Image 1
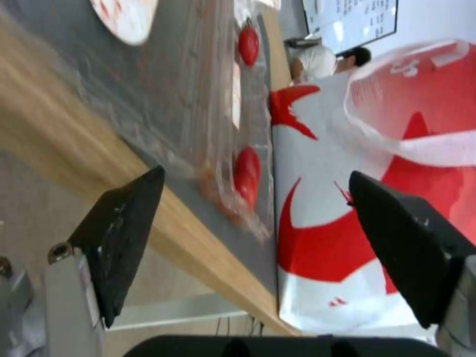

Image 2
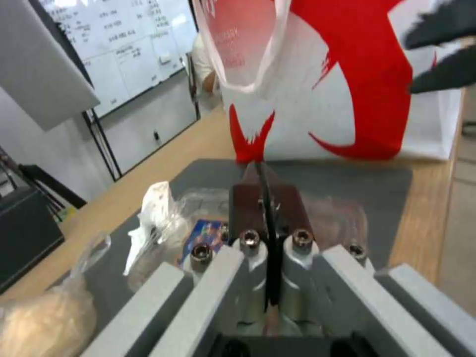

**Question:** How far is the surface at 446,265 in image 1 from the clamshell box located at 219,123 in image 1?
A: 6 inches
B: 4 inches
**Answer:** A

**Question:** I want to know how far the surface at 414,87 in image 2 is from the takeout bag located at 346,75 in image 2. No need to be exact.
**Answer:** 2 inches

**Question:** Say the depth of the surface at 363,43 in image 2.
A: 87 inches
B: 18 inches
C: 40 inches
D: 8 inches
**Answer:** D

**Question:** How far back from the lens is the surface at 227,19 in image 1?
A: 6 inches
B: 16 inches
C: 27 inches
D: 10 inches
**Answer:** D

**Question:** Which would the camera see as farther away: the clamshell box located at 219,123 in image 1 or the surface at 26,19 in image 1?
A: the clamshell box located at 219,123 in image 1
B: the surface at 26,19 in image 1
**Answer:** A

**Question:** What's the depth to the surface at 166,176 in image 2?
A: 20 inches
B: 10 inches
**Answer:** A

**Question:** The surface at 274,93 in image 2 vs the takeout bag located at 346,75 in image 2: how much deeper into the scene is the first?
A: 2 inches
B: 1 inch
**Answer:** A

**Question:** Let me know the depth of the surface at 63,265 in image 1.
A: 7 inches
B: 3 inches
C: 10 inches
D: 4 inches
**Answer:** B

